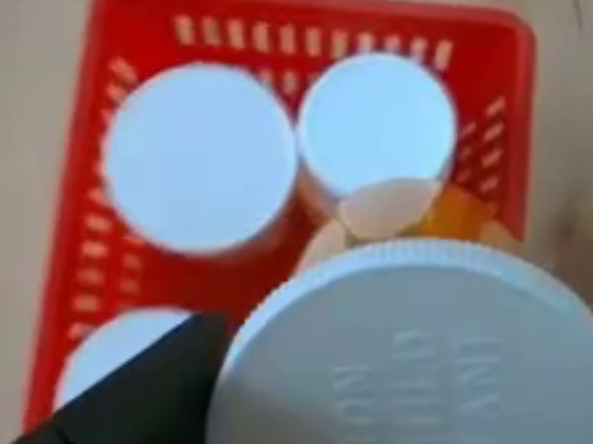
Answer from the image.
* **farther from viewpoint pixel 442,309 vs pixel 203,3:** pixel 203,3
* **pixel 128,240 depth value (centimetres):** 24
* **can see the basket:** Yes
